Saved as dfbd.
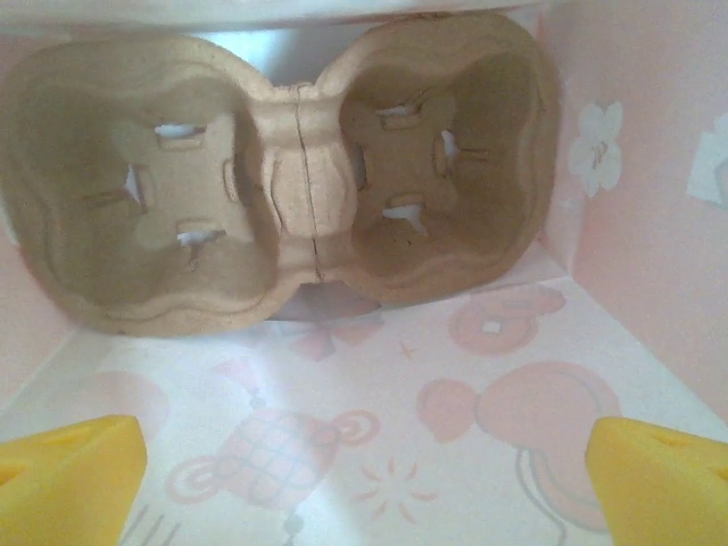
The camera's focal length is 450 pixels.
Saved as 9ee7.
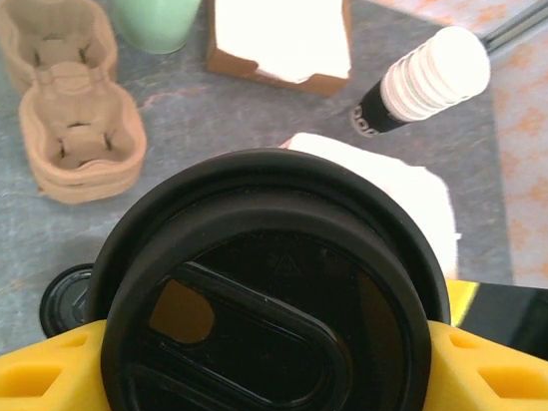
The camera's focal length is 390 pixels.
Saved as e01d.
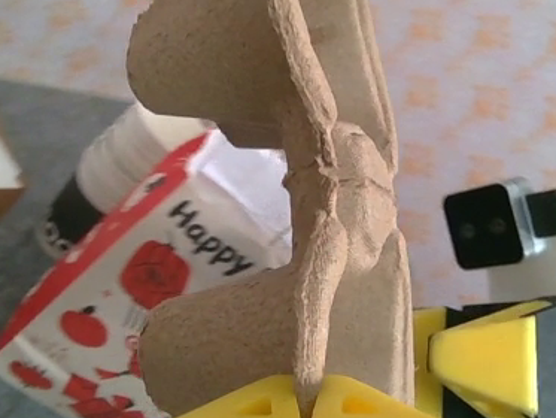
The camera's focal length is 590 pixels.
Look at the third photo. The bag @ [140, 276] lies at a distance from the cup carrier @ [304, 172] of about thirteen inches.
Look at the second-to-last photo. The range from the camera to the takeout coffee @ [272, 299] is three inches.
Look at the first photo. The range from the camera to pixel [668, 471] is three inches.
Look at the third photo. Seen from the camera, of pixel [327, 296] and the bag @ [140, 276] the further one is the bag @ [140, 276].
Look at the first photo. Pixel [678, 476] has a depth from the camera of three inches.
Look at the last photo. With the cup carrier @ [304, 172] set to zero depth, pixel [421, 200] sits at twenty-eight inches.
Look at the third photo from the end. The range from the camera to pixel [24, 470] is three inches.
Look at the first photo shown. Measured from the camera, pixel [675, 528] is three inches away.
